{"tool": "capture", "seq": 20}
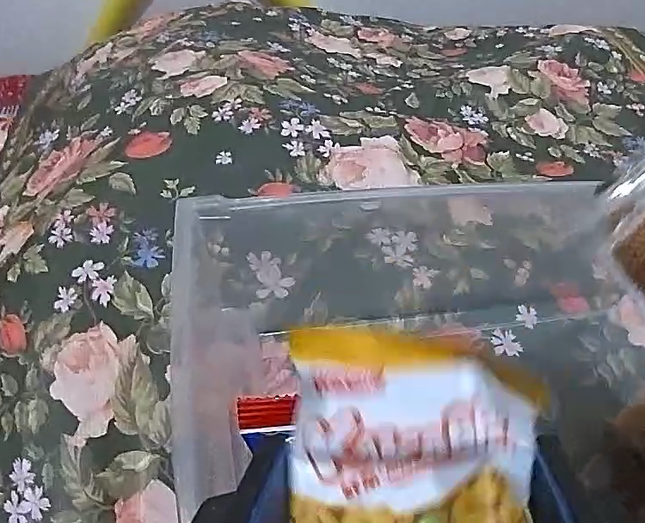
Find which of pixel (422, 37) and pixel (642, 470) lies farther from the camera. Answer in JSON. {"value": "pixel (422, 37)"}
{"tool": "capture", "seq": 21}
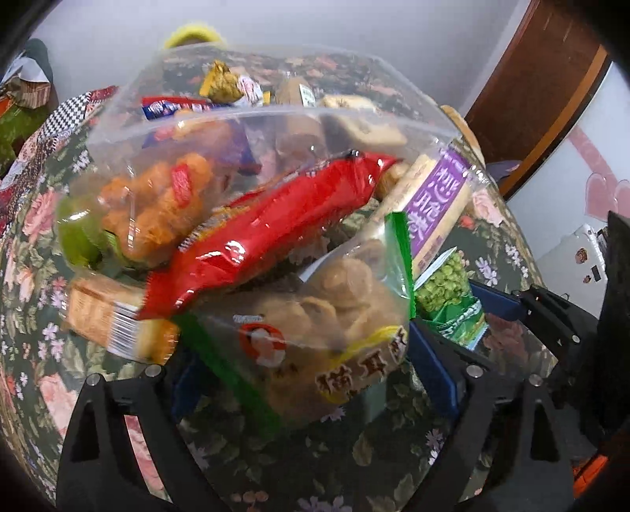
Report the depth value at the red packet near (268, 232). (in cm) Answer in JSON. {"value_cm": 7.5}
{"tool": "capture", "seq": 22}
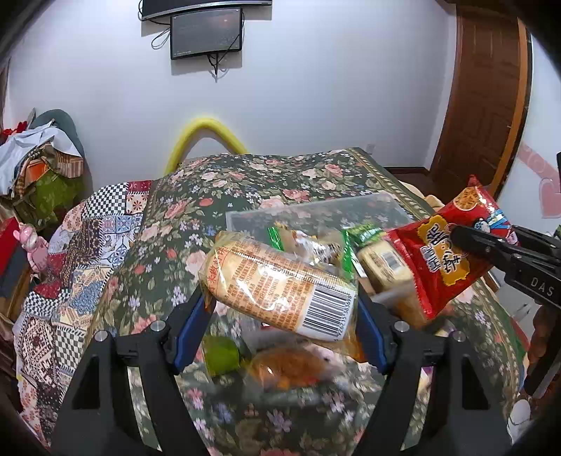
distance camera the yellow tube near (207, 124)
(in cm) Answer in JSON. {"value_cm": 114.3}
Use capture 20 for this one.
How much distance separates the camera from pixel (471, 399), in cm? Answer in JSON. {"value_cm": 9.7}
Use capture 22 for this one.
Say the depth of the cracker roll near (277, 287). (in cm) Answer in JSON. {"value_cm": 9.4}
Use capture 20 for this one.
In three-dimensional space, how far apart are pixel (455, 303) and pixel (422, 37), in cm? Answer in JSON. {"value_cm": 44.8}
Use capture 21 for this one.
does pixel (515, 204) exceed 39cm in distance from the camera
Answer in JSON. {"value": true}
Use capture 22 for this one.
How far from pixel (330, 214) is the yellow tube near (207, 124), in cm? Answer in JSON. {"value_cm": 114.8}
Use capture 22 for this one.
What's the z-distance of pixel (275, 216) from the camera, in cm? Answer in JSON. {"value_cm": 28.3}
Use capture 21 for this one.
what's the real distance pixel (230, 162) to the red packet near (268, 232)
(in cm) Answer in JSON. {"value_cm": 8.1}
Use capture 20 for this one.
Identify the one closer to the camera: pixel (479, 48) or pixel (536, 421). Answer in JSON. {"value": "pixel (536, 421)"}
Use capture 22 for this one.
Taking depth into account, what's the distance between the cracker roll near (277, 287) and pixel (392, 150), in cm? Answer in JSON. {"value_cm": 202.5}
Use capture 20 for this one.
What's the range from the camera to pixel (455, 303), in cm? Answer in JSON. {"value_cm": 22.2}
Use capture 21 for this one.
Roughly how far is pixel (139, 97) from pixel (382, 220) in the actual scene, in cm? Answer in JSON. {"value_cm": 32.5}
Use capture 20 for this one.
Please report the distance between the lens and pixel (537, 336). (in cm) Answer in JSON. {"value_cm": 21.5}
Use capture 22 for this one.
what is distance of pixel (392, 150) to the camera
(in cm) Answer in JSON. {"value_cm": 168.7}
